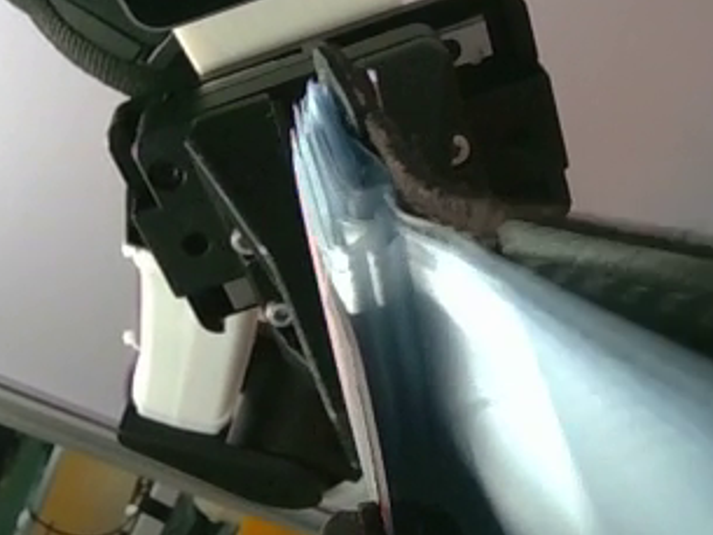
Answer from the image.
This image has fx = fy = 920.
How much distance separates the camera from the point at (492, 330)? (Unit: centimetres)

roughly 8.2 centimetres

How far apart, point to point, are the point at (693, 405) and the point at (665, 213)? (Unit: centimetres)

roughly 90.6 centimetres

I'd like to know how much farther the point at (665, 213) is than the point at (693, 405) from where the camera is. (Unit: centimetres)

roughly 85.6 centimetres

